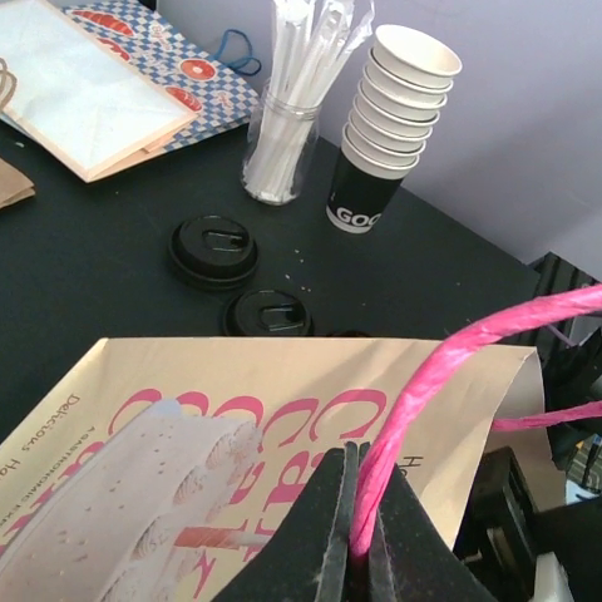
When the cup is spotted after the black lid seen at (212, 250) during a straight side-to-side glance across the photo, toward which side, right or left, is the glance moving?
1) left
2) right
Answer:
2) right
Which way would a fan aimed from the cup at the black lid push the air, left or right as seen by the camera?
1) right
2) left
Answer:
2) left
